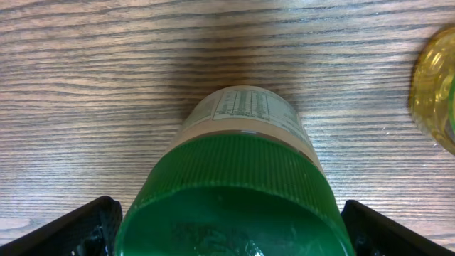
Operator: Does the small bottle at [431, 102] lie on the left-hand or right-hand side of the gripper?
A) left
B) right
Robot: B
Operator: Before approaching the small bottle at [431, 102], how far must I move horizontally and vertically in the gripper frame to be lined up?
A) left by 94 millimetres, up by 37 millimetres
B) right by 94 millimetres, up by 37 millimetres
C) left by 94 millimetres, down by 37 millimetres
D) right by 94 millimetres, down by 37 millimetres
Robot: B
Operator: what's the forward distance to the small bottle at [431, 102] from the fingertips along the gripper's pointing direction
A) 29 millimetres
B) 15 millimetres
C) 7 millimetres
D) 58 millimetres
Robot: A
